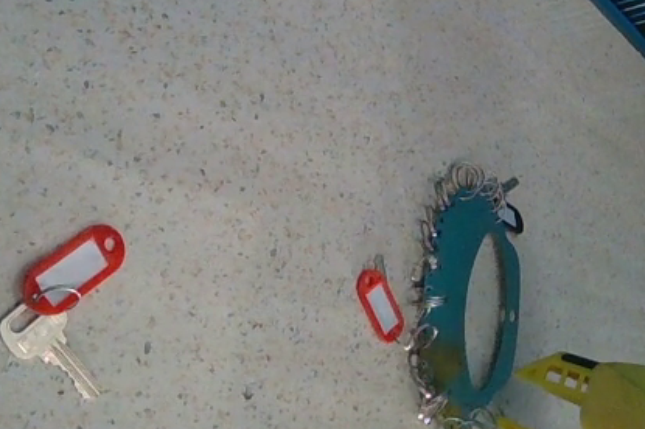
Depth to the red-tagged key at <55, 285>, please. 24.3 cm
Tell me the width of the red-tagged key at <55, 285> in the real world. 2.2 cm
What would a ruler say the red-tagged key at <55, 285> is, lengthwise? 4.7 cm
